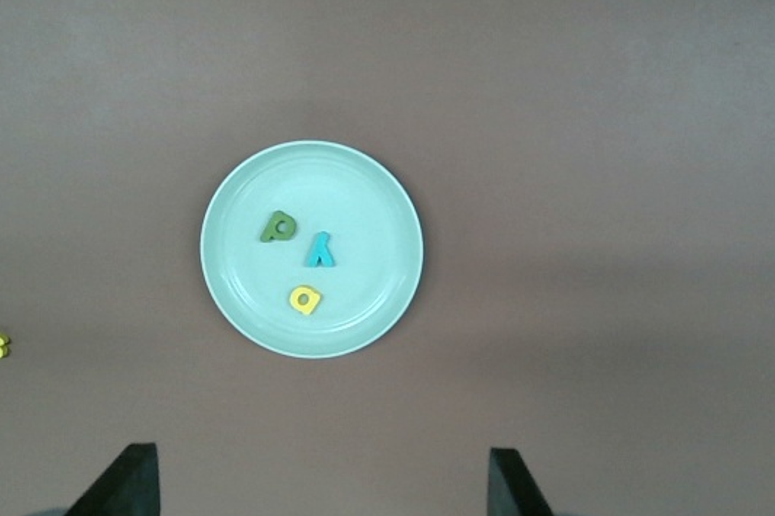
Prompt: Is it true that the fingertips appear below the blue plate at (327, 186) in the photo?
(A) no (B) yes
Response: B

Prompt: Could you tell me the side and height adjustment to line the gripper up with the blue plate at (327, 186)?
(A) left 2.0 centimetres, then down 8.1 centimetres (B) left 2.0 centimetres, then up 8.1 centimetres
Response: B

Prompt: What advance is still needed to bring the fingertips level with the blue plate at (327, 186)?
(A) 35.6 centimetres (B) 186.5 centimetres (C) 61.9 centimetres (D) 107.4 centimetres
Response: A

